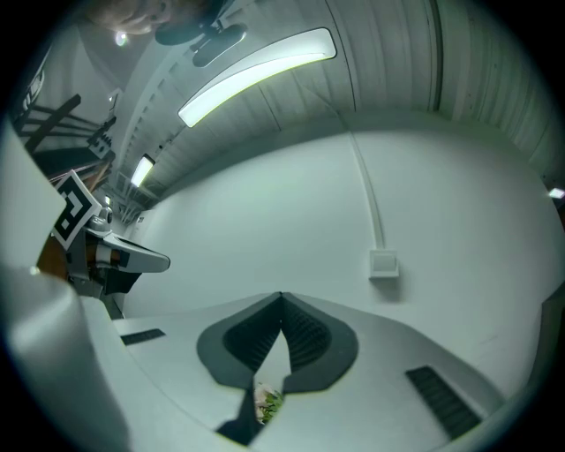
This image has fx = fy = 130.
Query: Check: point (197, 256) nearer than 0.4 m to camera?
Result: No.
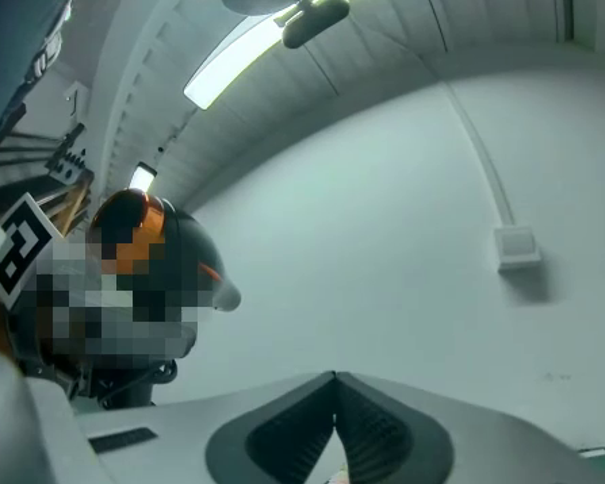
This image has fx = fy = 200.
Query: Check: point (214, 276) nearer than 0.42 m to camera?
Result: Yes.
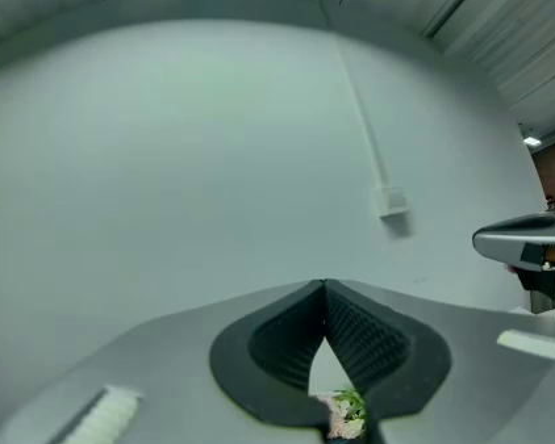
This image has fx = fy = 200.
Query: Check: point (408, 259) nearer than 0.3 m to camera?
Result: No.
